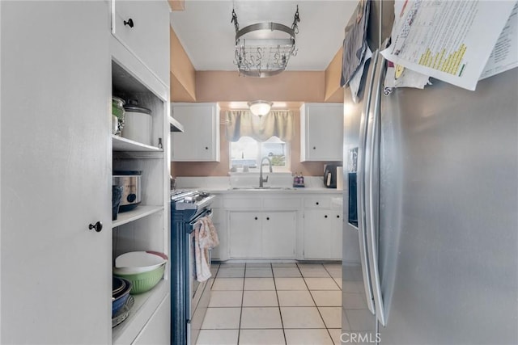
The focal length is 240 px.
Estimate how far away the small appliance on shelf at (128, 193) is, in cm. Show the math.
Edge pixels: (127, 170), (127, 211)
Actual span ≈ 19.6 cm
Span in pixels = 211 - 170 = 41 px
Distance from the camera = focal length * actual span / span in pixels = 240 * 19.6 / 41 = 114.7 cm
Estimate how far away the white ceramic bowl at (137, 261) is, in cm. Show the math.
Edge pixels: (115, 264), (167, 259)
Actual span ≈ 28.1 cm
Span in pixels = sqrt((167 - 115)^2 + (264 - 259)^2) = 52 px
Distance from the camera = focal length * actual span / span in pixels = 240 * 28.1 / 52 = 129.7 cm
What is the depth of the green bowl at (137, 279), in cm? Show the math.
Edge pixels: (115, 274), (165, 265)
Actual span ≈ 24.9 cm
Span in pixels = sqrt((165 - 115)^2 + (274 - 265)^2) = 51 px
Distance from the camera = focal length * actual span / span in pixels = 240 * 24.9 / 51 = 117.2 cm
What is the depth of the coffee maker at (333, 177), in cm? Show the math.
Edge pixels: (332, 162), (332, 188)
Actual span ≈ 36.5 cm
Span in pixels = 188 - 162 = 26 px
Distance from the camera = focal length * actual span / span in pixels = 240 * 36.5 / 26 = 336.9 cm
